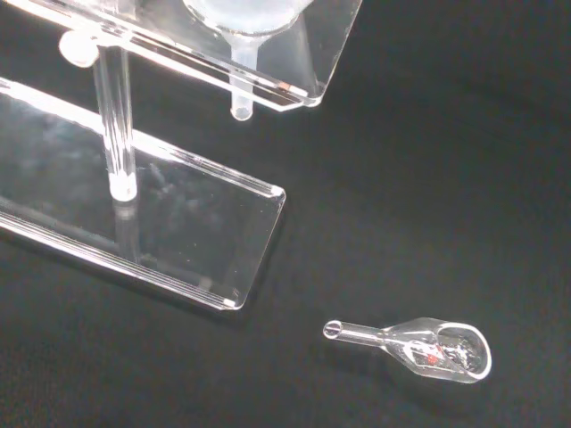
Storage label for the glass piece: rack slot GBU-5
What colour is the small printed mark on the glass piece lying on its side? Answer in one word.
Red
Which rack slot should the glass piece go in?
Rack slot GBU-5
Distance, pixel 277,335 to the scoop at 428,349? Answer in inches. No need to be exact.
4
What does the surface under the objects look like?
It is a plain, dark, nearly black surface.
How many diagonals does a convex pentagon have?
A convex pentagon has five diagonals.
Which has the larger distance to the camera, the scoop at 428,349 or the shelf at 299,76?
scoop
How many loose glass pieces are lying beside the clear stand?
Just one
